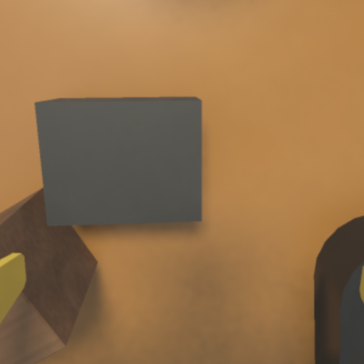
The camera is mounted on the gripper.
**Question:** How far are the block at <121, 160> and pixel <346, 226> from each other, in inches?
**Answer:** Best guess: 4.8in.

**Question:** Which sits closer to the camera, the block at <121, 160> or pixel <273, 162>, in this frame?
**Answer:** It looks like the block at <121, 160> is nearer.

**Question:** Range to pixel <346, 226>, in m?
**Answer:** It's about 0.193m away.

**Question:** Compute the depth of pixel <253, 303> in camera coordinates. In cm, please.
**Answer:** Somewhere near 20.6cm.

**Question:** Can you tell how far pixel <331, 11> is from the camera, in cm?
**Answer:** 16.7cm from the camera.

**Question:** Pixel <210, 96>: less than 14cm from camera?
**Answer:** No.

